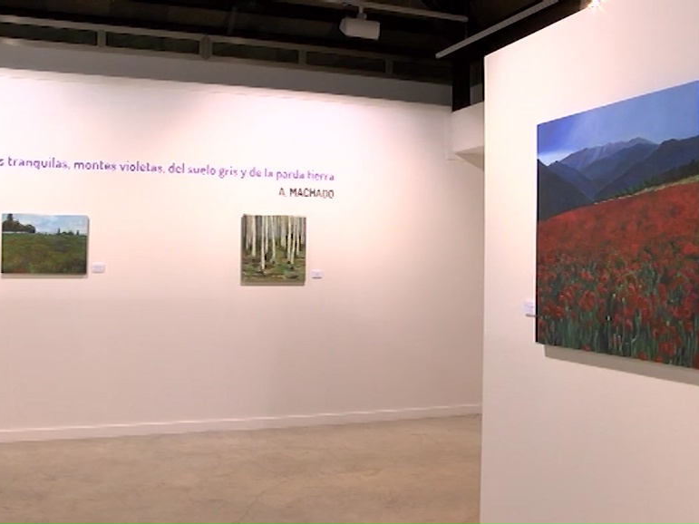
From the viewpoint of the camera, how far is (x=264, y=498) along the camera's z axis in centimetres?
562

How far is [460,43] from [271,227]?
2.89 metres

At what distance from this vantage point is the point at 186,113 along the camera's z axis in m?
7.80

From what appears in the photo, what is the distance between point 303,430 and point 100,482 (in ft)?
8.12

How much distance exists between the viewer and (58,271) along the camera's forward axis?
732 cm

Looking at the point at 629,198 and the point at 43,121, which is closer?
the point at 629,198

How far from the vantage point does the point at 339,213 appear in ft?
27.3

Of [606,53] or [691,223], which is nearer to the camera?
[691,223]

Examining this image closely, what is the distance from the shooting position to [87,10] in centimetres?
848

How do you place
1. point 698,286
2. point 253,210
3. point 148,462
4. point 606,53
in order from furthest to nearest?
point 253,210
point 148,462
point 606,53
point 698,286

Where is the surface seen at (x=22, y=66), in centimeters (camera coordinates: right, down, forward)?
(-332, -198, 813)

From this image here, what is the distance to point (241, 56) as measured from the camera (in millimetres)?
9221

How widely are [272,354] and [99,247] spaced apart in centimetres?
198

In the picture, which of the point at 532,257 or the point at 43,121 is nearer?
the point at 532,257

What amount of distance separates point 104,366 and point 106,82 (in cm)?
267

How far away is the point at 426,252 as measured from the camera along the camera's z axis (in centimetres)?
871

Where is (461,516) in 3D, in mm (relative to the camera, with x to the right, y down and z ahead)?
(737, 1667, 5245)

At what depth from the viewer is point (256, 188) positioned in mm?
8009

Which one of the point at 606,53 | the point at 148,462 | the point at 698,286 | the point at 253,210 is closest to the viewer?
the point at 698,286

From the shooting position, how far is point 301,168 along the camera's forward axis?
26.8ft

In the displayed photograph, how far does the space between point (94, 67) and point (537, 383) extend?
610 centimetres

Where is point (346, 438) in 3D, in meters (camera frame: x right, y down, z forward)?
(-0.03, 1.68, 7.62)

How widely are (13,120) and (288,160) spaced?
2593 millimetres
